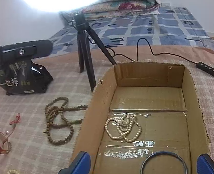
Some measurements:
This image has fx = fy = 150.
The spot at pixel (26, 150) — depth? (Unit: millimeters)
~290 mm
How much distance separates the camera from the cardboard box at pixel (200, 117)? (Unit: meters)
~0.190 m
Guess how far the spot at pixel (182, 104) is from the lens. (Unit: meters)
~0.282 m
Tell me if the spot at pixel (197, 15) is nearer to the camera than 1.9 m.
yes
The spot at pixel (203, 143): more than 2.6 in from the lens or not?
yes
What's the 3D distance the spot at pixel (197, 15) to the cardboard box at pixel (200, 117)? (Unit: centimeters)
~153.5 cm
